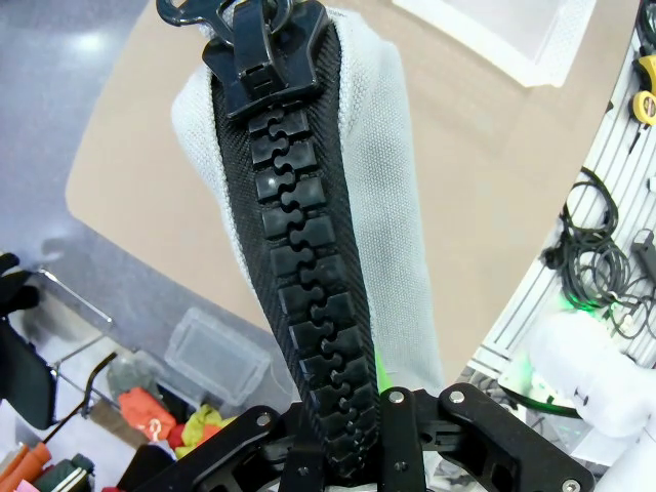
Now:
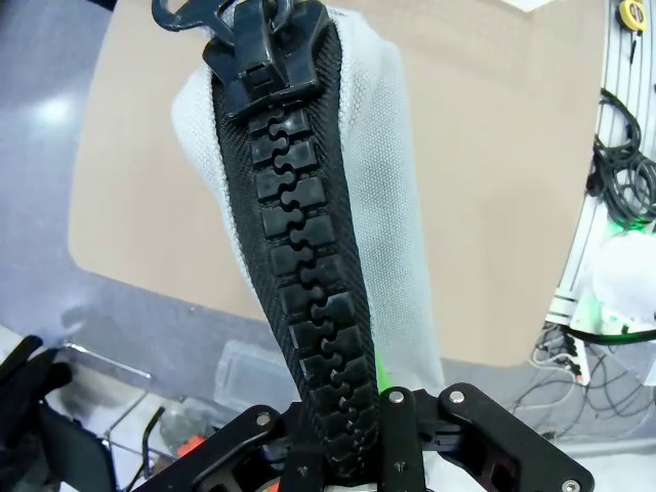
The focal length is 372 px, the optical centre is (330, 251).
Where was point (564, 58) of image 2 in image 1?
[549, 138]
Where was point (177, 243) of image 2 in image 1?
[157, 215]
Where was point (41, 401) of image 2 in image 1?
[4, 318]
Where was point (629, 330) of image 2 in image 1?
[553, 402]
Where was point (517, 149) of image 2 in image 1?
[475, 211]
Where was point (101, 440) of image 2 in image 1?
[51, 369]
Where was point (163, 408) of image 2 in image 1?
[115, 354]
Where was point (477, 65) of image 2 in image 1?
[460, 126]
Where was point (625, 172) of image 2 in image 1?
[591, 255]
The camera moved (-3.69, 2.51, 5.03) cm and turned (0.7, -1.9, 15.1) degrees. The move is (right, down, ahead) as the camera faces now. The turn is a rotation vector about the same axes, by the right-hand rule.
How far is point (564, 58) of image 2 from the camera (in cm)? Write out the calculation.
Match in image 1: (549, 138)
Lens distortion: too large to triangulate
Estimated depth ≈ 33.9 cm
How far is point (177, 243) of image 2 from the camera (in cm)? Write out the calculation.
Match in image 1: (157, 215)
Lens distortion: too large to triangulate
Estimated depth ≈ 38.6 cm
